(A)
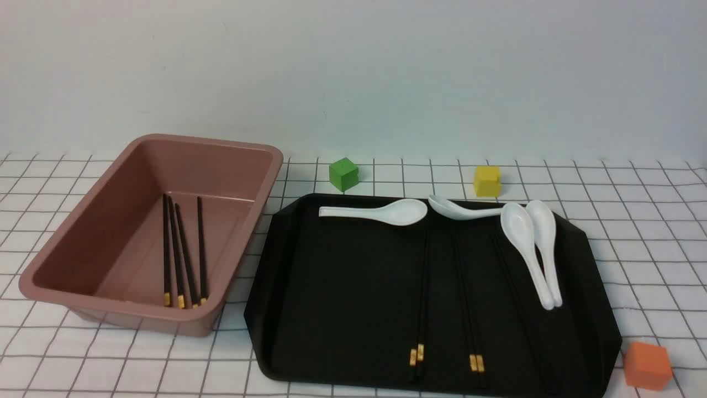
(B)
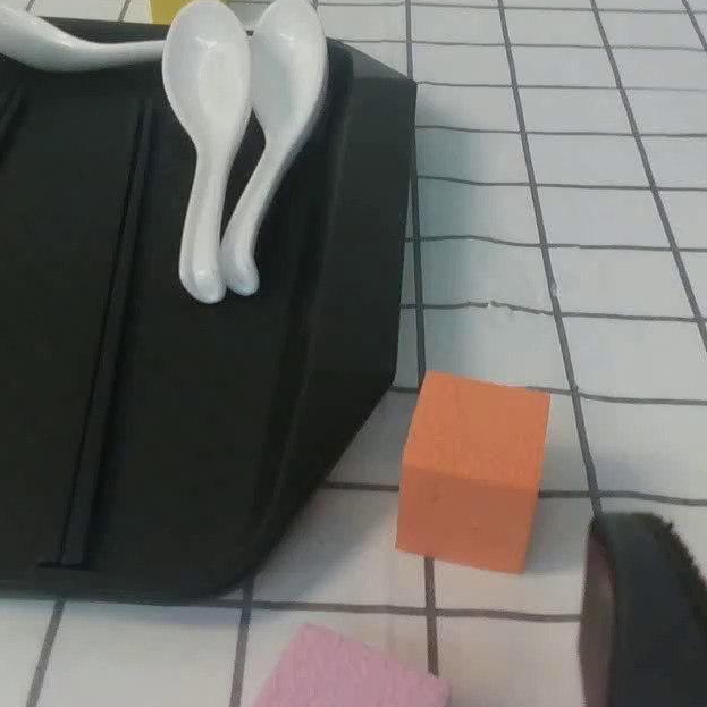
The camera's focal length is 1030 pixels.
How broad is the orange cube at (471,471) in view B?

3.7 cm

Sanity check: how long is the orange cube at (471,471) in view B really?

5.3 cm

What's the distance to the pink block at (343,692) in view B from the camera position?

23.5 cm

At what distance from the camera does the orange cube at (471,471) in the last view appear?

27.3 cm

